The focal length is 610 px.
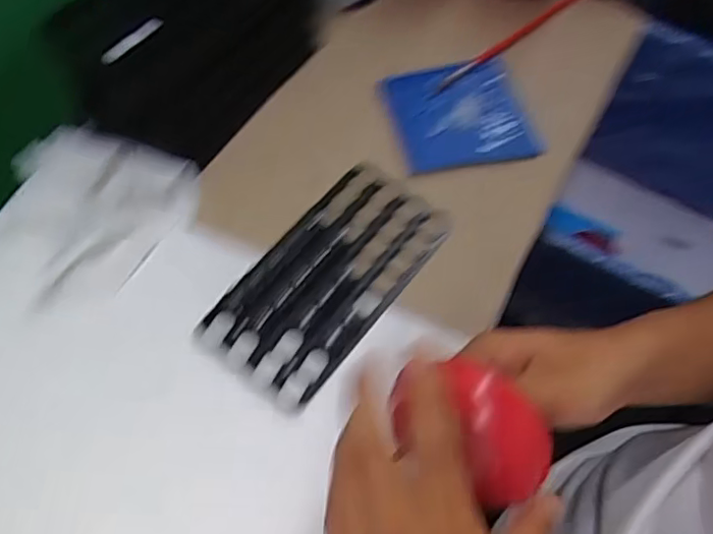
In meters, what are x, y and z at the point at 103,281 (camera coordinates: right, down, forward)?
(-0.181, 0.010, 0.439)

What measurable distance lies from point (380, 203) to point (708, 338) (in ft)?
0.811

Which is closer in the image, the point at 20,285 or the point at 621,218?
the point at 20,285

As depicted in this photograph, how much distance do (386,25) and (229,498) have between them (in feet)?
1.553

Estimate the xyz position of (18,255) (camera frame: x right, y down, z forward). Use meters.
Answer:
(-0.238, -0.008, 0.433)

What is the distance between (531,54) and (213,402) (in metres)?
0.413

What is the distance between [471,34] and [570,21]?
0.104 metres

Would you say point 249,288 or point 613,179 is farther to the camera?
point 613,179

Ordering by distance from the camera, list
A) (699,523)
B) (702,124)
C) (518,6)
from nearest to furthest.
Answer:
(699,523), (518,6), (702,124)

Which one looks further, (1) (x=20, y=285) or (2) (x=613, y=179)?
(2) (x=613, y=179)

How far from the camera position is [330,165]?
0.587 meters

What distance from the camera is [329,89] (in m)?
0.588

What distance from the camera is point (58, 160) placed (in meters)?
0.455

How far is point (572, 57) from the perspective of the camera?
0.571 m

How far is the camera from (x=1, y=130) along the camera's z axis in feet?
1.965

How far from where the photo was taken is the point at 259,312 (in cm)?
43.5

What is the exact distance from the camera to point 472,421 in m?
0.292

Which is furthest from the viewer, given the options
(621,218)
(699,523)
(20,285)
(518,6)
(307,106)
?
(621,218)

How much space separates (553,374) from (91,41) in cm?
37.4

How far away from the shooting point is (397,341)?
437 mm

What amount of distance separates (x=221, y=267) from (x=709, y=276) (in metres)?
0.838

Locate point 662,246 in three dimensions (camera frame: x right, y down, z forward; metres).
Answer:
(0.495, -0.033, 0.992)

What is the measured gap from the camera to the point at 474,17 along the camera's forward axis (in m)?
0.645
